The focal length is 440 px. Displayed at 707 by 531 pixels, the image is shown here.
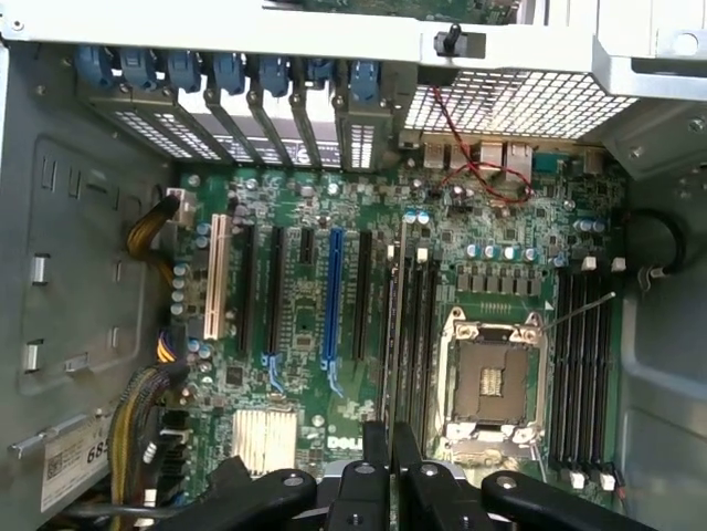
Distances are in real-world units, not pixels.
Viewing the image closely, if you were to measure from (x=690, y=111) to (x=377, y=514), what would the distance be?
223 millimetres

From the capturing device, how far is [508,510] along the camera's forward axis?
8.7cm

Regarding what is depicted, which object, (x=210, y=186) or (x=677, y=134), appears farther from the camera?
(x=210, y=186)

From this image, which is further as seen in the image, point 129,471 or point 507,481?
point 129,471

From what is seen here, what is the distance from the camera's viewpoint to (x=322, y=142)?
0.26 meters

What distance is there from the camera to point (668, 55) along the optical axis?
0.585 feet

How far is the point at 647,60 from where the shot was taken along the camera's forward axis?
0.18 metres

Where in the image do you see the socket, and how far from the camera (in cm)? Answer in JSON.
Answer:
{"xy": [492, 383], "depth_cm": 31.0}

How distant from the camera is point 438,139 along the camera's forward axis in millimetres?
289

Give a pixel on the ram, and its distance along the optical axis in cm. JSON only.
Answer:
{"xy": [396, 320], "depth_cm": 30.7}

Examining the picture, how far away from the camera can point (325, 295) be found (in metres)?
0.31

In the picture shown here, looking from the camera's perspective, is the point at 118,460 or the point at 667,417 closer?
the point at 118,460

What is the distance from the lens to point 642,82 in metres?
0.18

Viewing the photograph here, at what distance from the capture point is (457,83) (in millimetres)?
212

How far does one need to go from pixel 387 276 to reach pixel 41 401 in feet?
0.69

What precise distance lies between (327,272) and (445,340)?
97 millimetres

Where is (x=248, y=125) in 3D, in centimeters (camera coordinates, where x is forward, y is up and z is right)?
(23.4, 7.8, -5.6)

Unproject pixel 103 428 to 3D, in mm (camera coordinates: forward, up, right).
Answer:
(252, -92, -146)

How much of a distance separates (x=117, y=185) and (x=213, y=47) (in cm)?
12.3
